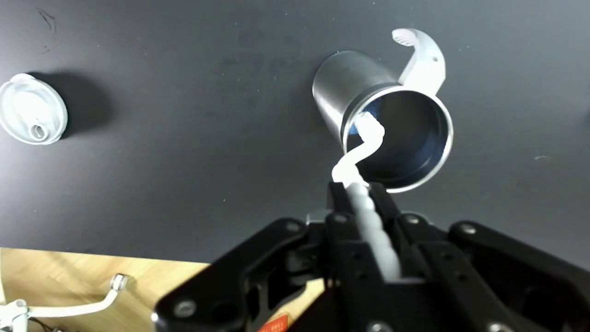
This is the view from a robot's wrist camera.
(1) How far is pixel [61, 292] from where the picture was taken?
Solution: roughly 1515 millimeters
(2) How far is pixel [74, 263] from where the picture was taken?
Solution: roughly 1459 millimeters
(3) How far is pixel [295, 154] from where the picture was taken?
Solution: roughly 514 millimeters
(4) How far is pixel [155, 74] from where the picture was taken?
Solution: roughly 460 millimeters
(5) How far is pixel [350, 192] from where the picture was taken?
Solution: roughly 158 millimeters
(6) How far is pixel [412, 275] from where the picture was taken?
Solution: roughly 105 millimeters
